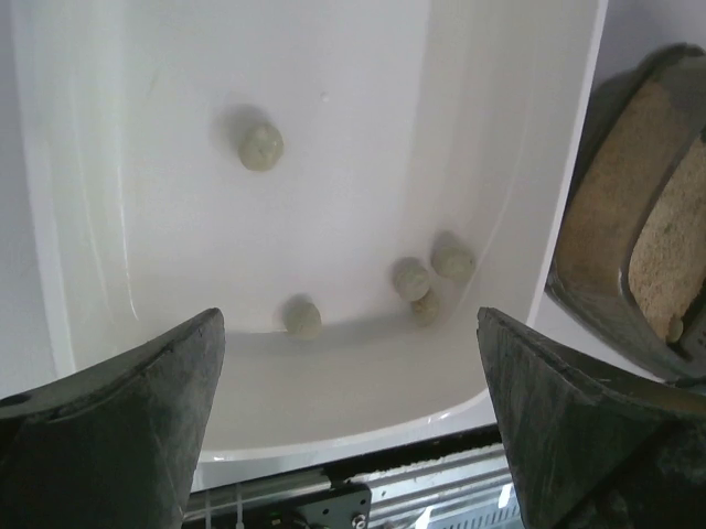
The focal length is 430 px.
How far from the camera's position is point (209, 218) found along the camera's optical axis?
30.8cm

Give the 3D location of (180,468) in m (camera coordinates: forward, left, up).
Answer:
(0.111, 0.046, -0.053)

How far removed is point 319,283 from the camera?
1.170ft

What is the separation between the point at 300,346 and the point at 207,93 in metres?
0.205

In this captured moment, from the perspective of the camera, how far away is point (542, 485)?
100 mm

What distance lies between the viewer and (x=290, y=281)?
0.346 m

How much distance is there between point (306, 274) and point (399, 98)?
0.160 metres

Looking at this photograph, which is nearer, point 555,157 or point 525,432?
point 525,432

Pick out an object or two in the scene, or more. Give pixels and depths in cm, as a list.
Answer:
- white tub [132, 99]: 27.0 cm

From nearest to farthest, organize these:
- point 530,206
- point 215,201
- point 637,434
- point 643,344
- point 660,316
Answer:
point 637,434 → point 215,201 → point 530,206 → point 643,344 → point 660,316

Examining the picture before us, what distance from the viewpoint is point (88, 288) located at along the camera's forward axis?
245 mm

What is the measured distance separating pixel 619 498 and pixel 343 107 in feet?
0.998

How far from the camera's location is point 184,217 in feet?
0.988

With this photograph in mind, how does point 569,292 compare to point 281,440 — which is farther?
point 569,292

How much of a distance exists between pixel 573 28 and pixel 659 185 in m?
0.136

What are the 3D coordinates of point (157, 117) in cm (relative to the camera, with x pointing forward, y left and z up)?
(27.8, 13.0, 9.7)

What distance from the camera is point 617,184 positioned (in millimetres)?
345

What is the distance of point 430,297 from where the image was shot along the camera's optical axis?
0.389m
